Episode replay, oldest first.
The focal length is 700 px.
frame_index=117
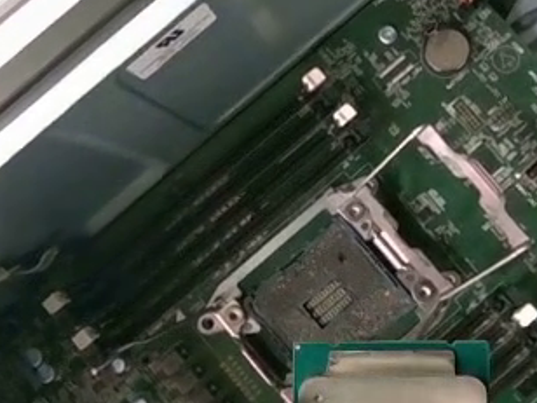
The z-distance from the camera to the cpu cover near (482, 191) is 11.5 inches.
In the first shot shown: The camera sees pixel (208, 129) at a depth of 12.2 inches.
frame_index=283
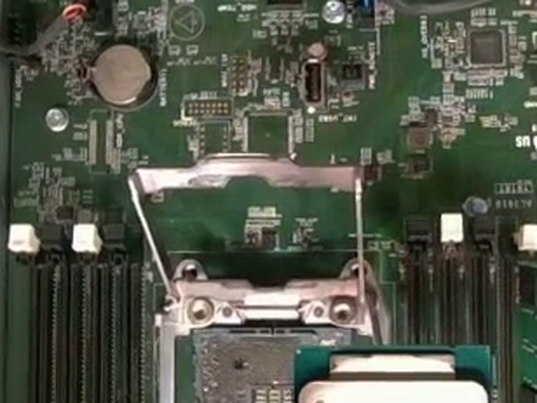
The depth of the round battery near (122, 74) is 9.3 inches.
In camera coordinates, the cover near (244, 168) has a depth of 9.2 inches.
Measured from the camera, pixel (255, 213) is 9.2 inches away.
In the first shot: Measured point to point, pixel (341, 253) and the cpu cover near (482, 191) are 2.7 inches apart.
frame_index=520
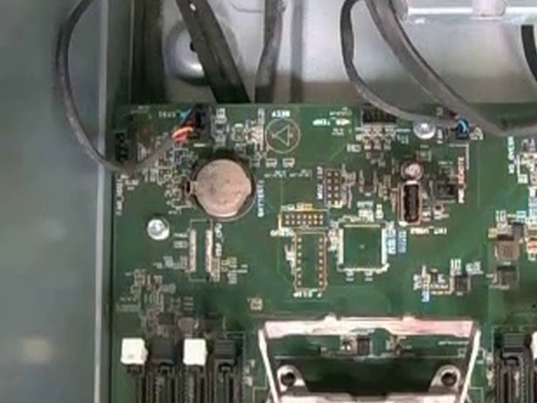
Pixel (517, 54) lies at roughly 9.8 inches from the camera.
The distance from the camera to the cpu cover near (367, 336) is 9.6 inches.
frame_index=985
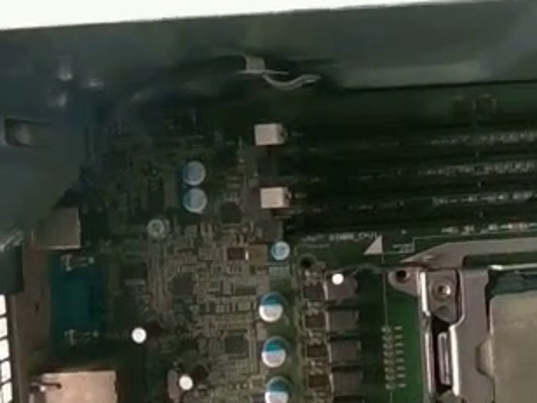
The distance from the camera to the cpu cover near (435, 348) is 9.0 inches.
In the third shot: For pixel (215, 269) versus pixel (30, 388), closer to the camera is pixel (30, 388).
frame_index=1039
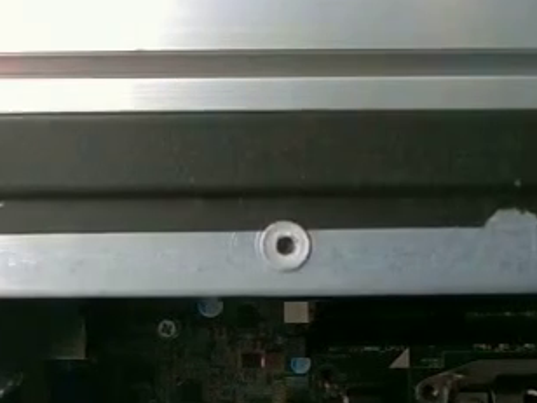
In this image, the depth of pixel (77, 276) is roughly 2.9 inches.
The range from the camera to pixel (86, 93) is 9.7 inches.
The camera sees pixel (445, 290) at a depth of 2.7 inches.
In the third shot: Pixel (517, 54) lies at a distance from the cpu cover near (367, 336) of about 4.6 inches.
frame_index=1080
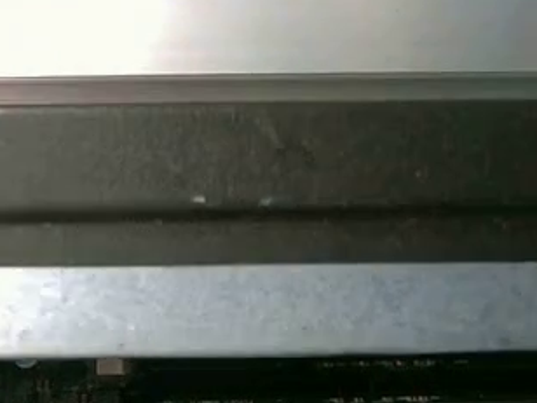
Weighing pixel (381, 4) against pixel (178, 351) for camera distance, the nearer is pixel (178, 351).
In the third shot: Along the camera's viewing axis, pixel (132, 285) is 10.0 inches out.
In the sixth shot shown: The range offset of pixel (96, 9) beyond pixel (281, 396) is 1.4 inches.
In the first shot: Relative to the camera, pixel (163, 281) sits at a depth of 12.6 inches.
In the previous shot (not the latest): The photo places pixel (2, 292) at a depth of 2.9 inches.
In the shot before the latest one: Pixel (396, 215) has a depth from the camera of 2.7 inches.
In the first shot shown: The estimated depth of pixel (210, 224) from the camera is 12.5 inches.
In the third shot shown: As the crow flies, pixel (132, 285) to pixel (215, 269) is 1.2 inches.
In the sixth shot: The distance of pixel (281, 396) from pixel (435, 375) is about 1.7 inches.
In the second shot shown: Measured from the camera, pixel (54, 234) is 8.9 inches away.
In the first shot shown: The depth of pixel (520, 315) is 11.1 inches.
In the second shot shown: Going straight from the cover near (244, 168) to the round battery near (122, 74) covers 2.0 inches.
